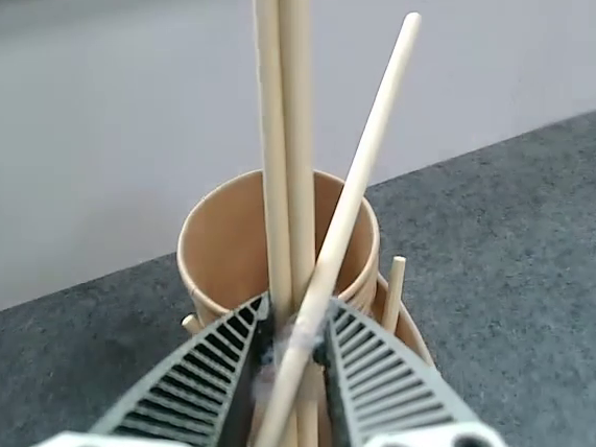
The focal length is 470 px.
Operator: The spot at (93, 367) vs the spot at (555, 402), which is nearer the lens?
(A) the spot at (555, 402) (B) the spot at (93, 367)
Robot: A
Operator: Distance from camera to the spot at (521, 6): does it exceed 19 cm?
(A) No (B) Yes
Robot: B
Operator: Not the pixel distance, the real one: how far is the spot at (555, 402) from the spot at (521, 6)?
(A) 8.2 cm (B) 16.2 cm (C) 31.8 cm
Robot: C
Operator: Answer this for the image: the spot at (145, 206) closer to the camera than the spot at (399, 187)?
(A) No (B) Yes
Robot: B
Operator: The spot at (145, 206) is how far from the spot at (414, 64)?
(A) 14.0 cm (B) 46.0 cm (C) 25.4 cm (D) 7.7 cm
Robot: C
Operator: Need depth of the spot at (414, 64) from the camera.
(A) 40.0 cm (B) 137.5 cm (C) 74.2 cm
Robot: A
Operator: Tell me how far into the scene the spot at (209, 186) sits, measured from the camera.
(A) 19.6 cm (B) 39.9 cm
Robot: B
